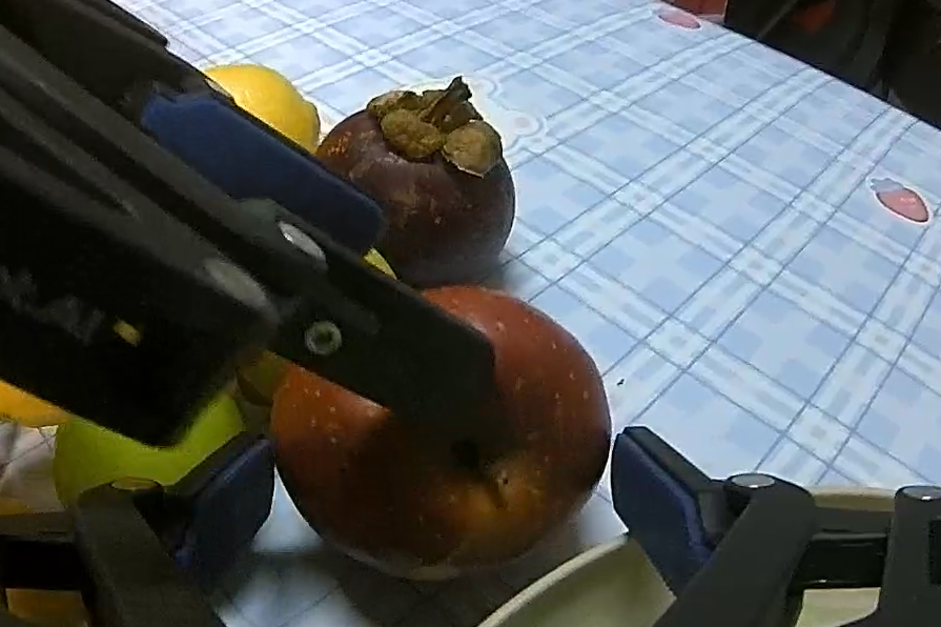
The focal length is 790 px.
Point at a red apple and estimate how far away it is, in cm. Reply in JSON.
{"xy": [417, 501], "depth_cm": 12.2}
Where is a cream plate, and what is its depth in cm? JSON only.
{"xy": [592, 609], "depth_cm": 13.3}
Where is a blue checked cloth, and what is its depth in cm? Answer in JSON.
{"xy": [709, 197], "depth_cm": 27.8}
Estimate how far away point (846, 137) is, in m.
0.315
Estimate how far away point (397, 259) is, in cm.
20.9
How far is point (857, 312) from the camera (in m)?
0.229
